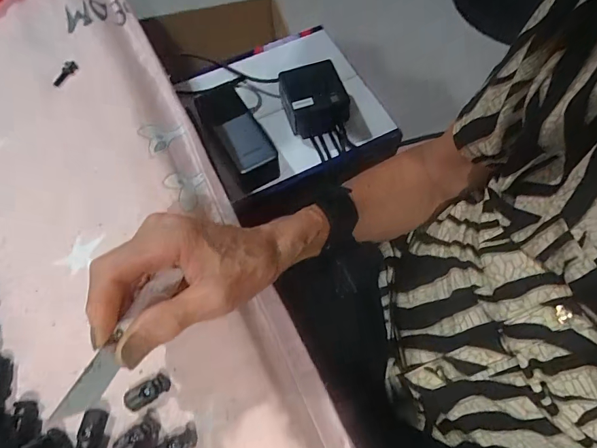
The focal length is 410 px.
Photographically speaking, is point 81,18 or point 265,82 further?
point 265,82

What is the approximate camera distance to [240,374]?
27.5cm

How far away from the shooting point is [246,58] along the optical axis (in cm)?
60.2

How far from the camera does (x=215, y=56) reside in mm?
1023

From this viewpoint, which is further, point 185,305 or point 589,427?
point 589,427

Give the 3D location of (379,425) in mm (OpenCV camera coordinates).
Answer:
(83, 207, 419)

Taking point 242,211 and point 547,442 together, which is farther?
point 242,211

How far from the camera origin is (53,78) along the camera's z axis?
381mm

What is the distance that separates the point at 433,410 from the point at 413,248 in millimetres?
154

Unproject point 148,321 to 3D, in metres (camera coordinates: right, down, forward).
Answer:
(-0.081, 0.053, 0.221)

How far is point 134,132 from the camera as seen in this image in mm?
349

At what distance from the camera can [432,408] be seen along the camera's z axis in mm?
376

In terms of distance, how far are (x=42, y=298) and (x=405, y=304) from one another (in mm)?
310

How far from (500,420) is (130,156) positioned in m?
0.375

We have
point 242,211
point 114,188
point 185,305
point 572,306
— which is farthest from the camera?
point 242,211

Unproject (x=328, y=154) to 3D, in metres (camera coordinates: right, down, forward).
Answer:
(0.040, -0.091, 0.536)

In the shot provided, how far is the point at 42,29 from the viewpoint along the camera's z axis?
40.3cm

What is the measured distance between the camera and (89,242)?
313 millimetres

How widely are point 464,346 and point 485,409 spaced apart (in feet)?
0.182

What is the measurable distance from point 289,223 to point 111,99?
0.207 meters

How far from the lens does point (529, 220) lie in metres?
0.299

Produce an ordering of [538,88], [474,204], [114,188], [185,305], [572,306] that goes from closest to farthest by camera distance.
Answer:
[185,305]
[538,88]
[572,306]
[114,188]
[474,204]

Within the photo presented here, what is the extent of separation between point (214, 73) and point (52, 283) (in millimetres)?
388
